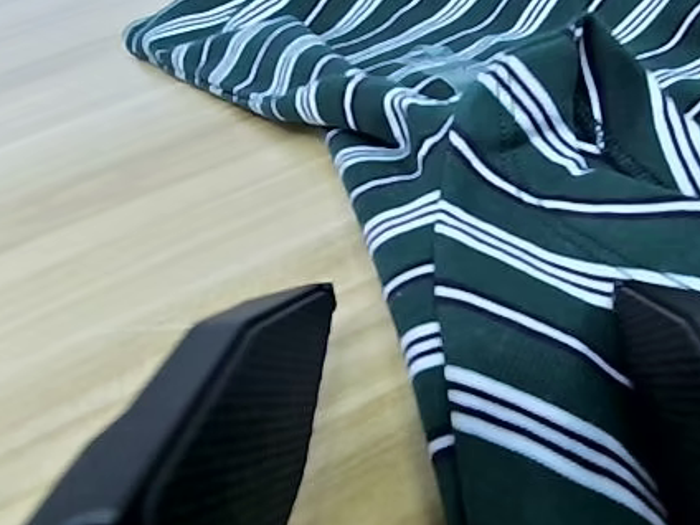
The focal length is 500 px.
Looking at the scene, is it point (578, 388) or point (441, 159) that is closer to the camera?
point (578, 388)

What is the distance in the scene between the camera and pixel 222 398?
6.4cm

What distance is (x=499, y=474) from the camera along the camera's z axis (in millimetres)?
77

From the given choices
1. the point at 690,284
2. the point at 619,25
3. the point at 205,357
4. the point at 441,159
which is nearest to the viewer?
the point at 205,357

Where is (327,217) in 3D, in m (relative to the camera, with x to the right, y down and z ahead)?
(-0.006, -0.013, 0.146)

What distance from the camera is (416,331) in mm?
101

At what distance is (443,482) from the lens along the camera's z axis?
81mm

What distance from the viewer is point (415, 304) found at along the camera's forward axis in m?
0.106

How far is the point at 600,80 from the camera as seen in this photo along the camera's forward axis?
137 millimetres

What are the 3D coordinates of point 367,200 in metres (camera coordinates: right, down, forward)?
(0.005, -0.016, 0.133)

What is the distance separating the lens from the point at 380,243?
12.2cm

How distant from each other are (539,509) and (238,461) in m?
0.045

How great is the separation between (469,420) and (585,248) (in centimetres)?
5.1

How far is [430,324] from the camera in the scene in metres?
0.101

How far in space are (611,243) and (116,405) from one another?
0.384 feet

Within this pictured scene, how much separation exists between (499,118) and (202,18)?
0.618 feet

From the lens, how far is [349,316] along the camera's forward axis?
0.115m

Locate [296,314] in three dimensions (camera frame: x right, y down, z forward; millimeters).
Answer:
(-8, 8, 83)

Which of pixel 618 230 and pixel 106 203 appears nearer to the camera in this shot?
pixel 618 230

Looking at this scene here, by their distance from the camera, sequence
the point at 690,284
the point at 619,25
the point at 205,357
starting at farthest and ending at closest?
the point at 619,25 → the point at 690,284 → the point at 205,357

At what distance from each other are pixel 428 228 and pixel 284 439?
2.43 inches

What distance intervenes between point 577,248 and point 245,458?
8.1 centimetres

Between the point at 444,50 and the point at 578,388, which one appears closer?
the point at 578,388
